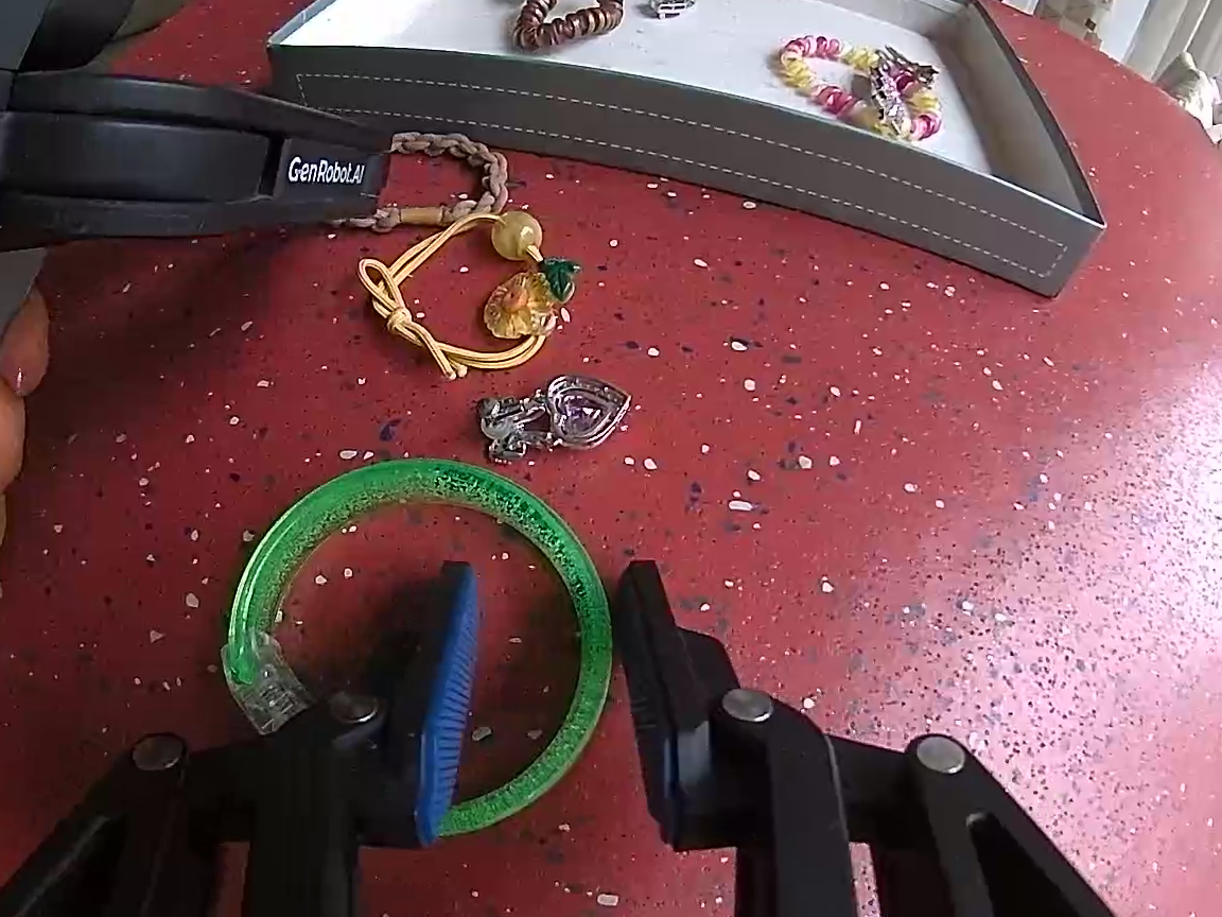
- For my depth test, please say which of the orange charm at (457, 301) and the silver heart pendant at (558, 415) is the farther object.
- the orange charm
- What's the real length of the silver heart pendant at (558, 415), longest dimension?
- 3.4 cm
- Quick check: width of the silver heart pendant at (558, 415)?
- 1.6 cm
